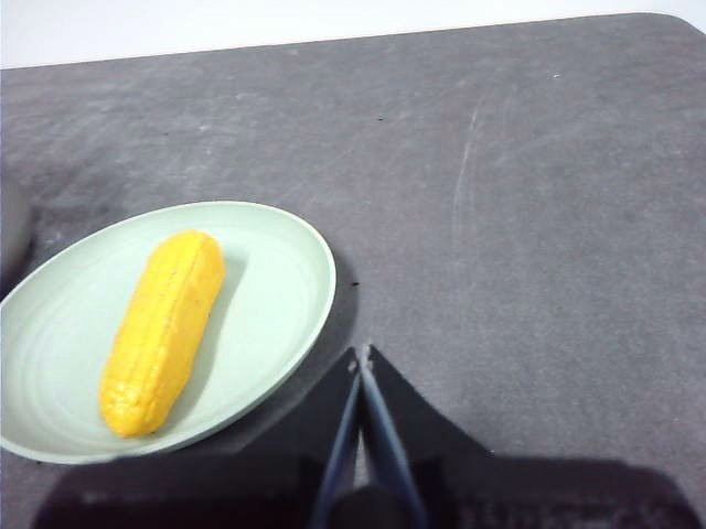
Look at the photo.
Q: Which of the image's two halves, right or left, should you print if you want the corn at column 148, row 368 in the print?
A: left
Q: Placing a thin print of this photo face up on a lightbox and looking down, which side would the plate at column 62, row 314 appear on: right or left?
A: left
